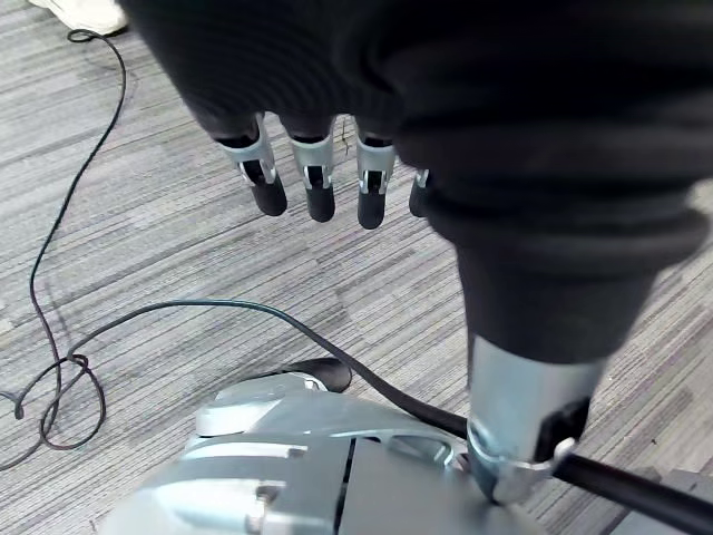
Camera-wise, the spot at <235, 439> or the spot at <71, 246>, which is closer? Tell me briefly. Closer: the spot at <235, 439>
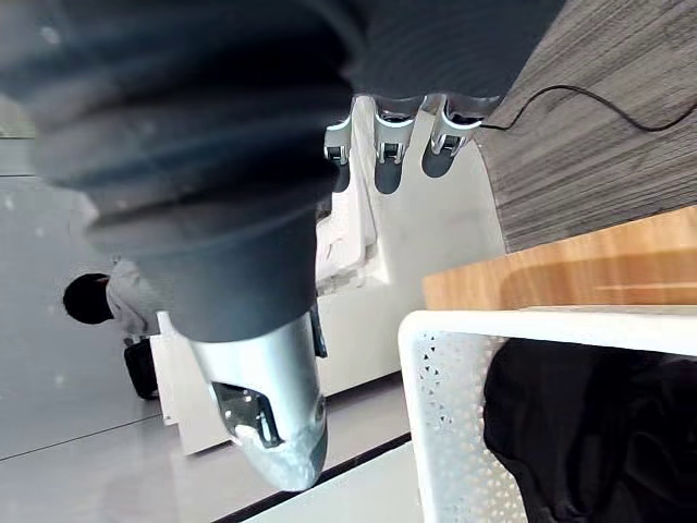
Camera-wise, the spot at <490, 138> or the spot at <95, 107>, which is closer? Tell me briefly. Closer: the spot at <95, 107>
